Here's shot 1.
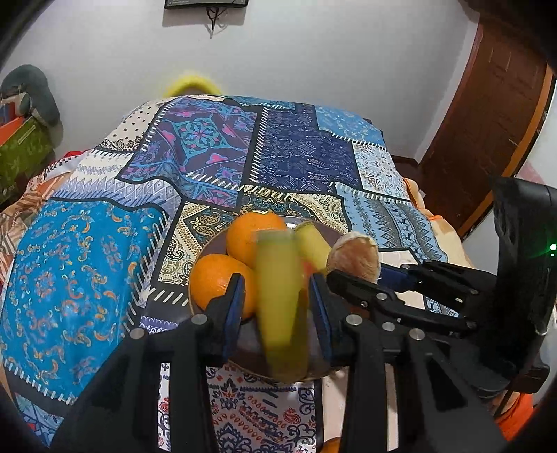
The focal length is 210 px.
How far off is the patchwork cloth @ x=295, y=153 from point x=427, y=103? 1.857m
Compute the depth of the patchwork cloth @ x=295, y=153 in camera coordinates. 0.384m
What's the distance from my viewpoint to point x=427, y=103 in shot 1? 1.333m
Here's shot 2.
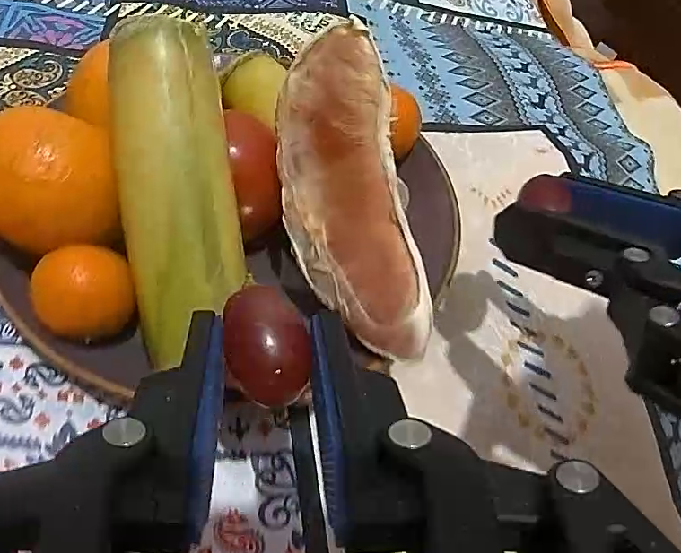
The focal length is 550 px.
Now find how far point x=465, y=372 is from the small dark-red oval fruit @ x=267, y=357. 0.120m
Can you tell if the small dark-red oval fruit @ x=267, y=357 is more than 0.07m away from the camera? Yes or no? yes
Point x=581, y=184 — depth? 0.168m
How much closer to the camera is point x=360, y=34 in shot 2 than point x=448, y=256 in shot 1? 0.137m
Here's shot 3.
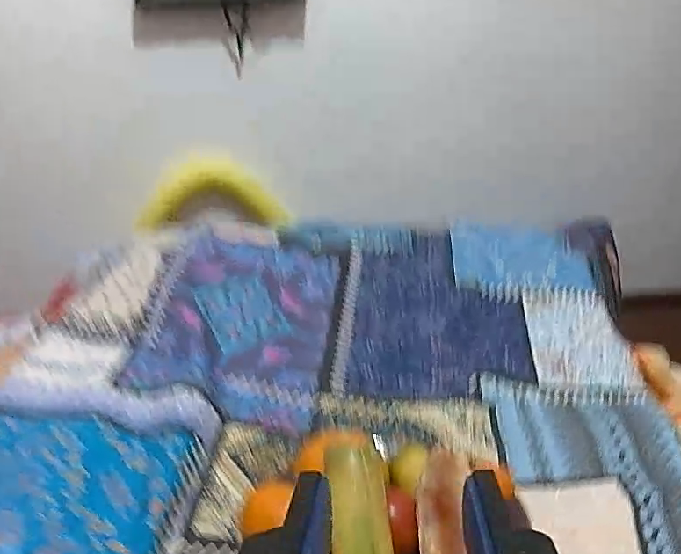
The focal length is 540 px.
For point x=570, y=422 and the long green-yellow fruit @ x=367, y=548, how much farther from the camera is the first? 0.191m
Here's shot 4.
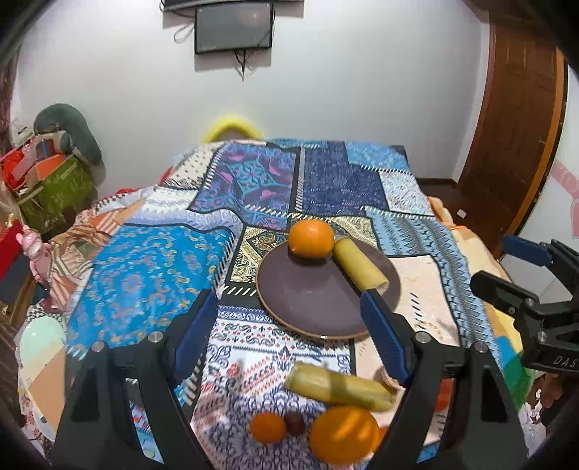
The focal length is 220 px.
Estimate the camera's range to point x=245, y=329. 0.238m
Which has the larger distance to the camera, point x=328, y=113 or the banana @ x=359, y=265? point x=328, y=113
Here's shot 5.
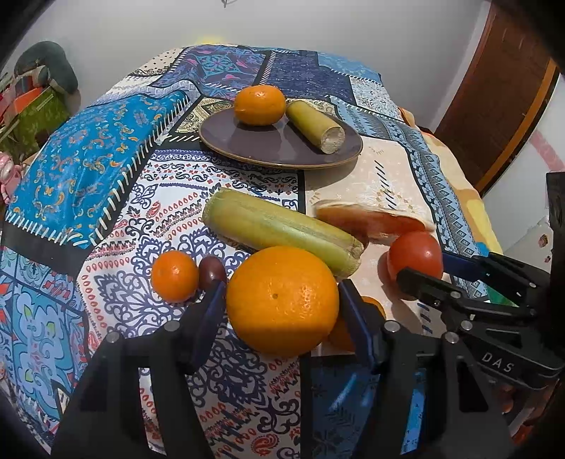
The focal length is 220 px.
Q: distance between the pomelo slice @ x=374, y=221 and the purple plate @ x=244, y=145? 0.154m
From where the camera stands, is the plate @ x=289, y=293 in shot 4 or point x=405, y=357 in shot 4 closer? point x=405, y=357 in shot 4
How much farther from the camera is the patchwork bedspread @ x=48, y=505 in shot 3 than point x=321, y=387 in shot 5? 0.196m
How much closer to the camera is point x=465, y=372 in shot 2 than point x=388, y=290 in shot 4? 0.055m
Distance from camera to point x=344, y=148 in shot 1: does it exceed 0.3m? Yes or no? yes
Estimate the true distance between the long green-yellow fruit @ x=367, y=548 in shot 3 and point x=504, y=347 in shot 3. 0.337m
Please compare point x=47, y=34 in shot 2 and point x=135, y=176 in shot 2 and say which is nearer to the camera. point x=135, y=176 in shot 2
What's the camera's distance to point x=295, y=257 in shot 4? 0.324m
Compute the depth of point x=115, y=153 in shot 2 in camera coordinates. 0.151m
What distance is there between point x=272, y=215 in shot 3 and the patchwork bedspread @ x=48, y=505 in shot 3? 1.141m
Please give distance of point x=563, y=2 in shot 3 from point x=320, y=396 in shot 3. 1.353m
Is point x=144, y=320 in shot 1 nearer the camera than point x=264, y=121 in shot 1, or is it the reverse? point x=144, y=320 in shot 1
